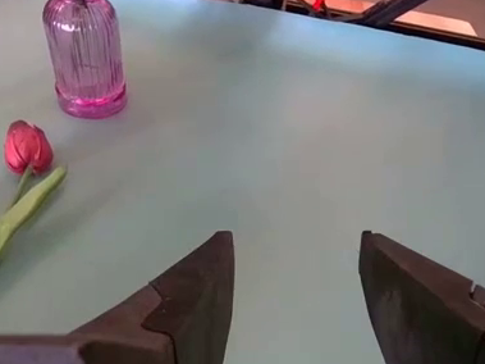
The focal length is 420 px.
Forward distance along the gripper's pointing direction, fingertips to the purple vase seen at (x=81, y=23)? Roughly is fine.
10 inches
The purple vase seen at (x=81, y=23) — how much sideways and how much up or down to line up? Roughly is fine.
6 inches to the left; 2 inches up
